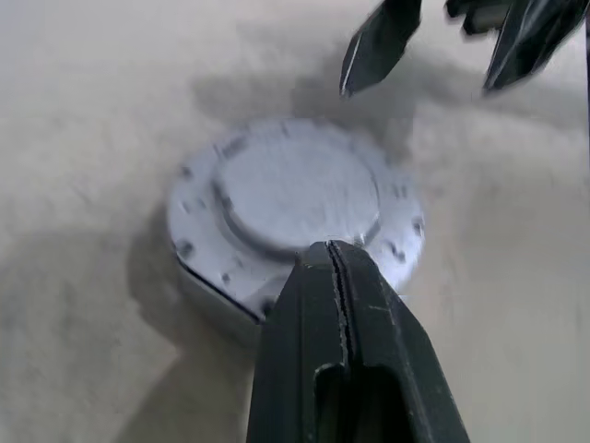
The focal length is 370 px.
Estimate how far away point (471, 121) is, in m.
0.241
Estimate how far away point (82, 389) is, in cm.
11.8
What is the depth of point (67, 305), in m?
0.135
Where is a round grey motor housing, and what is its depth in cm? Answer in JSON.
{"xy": [288, 185], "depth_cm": 12.3}
